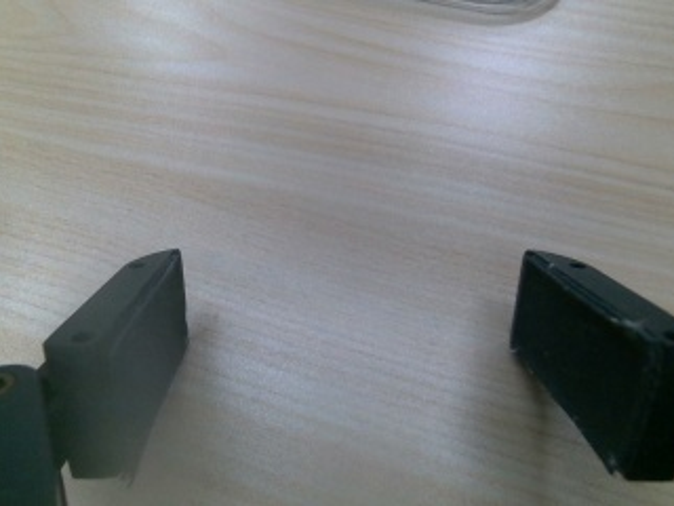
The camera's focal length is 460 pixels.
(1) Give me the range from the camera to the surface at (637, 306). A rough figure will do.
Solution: Somewhere near 7 cm.
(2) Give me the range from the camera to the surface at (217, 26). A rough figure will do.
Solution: Somewhere near 16 cm.
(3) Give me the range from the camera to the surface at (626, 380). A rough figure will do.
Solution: Somewhere near 7 cm.
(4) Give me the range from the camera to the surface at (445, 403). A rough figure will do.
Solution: Somewhere near 11 cm.
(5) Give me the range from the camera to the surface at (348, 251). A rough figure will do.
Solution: Somewhere near 12 cm.
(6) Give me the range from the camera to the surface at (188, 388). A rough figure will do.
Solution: Somewhere near 10 cm.
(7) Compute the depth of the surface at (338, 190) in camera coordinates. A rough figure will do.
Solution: That's 13 cm.
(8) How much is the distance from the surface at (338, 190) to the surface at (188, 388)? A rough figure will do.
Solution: About 7 cm apart.
